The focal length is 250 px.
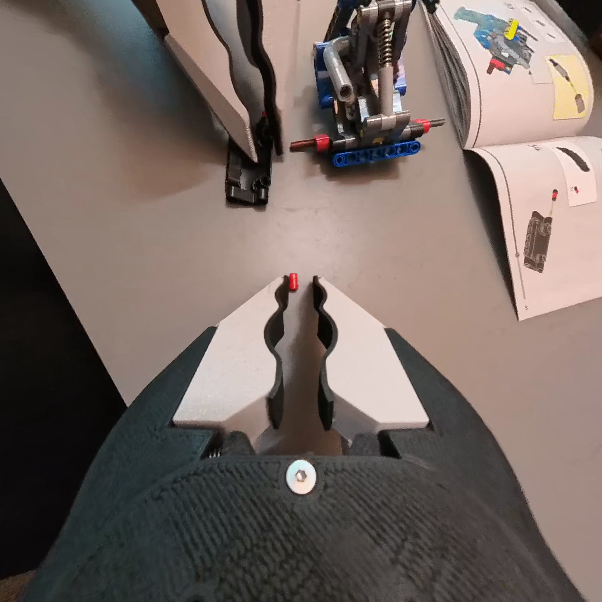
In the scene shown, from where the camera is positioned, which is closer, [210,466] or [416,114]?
[210,466]

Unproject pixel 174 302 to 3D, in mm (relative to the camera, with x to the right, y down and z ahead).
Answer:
(-73, 1, 145)

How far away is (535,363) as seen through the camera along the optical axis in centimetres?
17.3

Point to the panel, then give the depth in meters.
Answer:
(247, 182), 0.158 meters

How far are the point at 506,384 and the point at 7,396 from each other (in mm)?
273

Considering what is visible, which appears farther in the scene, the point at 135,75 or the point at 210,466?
the point at 135,75

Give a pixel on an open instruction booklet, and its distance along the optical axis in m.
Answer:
[521,97], 0.181 m

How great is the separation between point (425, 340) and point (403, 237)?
0.231ft

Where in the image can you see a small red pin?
[293,282]

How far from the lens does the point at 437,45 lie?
0.638ft

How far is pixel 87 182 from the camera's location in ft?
0.481

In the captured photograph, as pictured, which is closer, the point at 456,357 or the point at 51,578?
the point at 51,578

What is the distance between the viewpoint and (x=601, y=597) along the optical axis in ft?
0.512

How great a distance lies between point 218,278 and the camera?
15.1 cm

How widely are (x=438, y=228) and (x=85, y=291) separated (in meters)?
0.223

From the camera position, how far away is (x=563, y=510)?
0.527ft

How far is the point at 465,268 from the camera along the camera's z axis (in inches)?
6.91

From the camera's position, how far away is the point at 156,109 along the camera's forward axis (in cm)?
15.9

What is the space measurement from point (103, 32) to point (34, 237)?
13.8cm

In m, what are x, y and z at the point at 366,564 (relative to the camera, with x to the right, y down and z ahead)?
(0.010, 0.041, 0.040)
